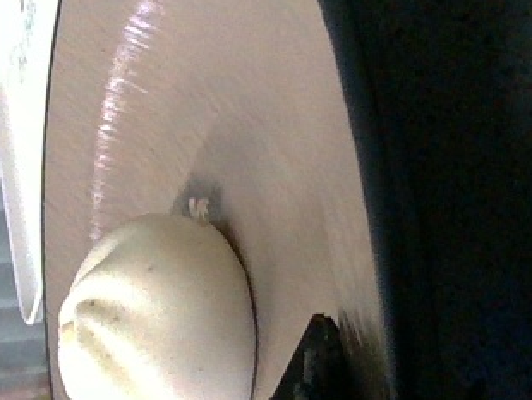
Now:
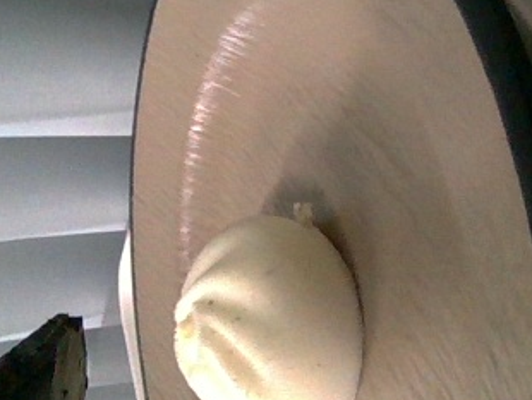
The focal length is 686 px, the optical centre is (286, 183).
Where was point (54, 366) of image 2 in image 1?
on the gripper
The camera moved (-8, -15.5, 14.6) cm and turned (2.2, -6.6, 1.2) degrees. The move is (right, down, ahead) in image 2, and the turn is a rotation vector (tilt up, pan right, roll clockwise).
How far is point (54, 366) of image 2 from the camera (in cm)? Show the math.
In image 1: it moves with the camera, so can't triangulate
Depth by eye ≈ 8.7 cm
